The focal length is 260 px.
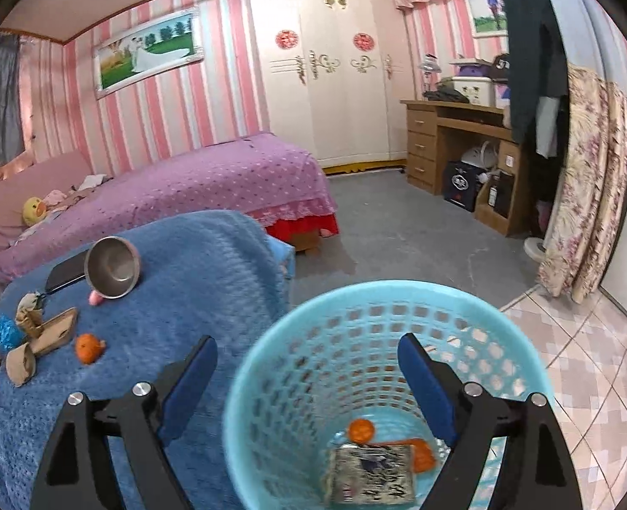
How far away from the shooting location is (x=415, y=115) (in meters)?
1.73

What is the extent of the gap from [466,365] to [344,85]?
2.53 m

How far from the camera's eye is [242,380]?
0.17m

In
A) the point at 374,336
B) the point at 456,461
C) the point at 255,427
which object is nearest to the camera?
the point at 456,461

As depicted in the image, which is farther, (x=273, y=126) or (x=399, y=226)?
(x=273, y=126)

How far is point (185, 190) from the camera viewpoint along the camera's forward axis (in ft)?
2.96

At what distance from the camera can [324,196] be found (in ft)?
3.38

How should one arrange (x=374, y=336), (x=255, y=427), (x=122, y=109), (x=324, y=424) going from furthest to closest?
(x=122, y=109) > (x=324, y=424) > (x=374, y=336) > (x=255, y=427)

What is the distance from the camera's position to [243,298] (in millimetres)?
307

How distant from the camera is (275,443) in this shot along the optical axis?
0.18 m

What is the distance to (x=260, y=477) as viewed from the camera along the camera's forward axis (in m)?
0.12

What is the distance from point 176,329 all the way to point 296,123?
231.3cm

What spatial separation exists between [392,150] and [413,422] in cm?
267.2

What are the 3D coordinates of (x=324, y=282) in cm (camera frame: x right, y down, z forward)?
(4.4, 11.3, 108.1)

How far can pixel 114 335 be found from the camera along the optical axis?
8.34 inches

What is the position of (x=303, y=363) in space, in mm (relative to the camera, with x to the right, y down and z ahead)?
(-9, 107, 241)

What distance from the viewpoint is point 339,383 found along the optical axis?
29.1 cm

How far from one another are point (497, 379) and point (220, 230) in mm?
426

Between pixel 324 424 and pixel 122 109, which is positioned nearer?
pixel 324 424

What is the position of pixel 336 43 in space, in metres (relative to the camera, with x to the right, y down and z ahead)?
(0.230, -1.986, 1.840)

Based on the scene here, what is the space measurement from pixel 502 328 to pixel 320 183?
915 millimetres

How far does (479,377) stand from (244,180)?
959mm

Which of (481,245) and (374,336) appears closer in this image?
(374,336)
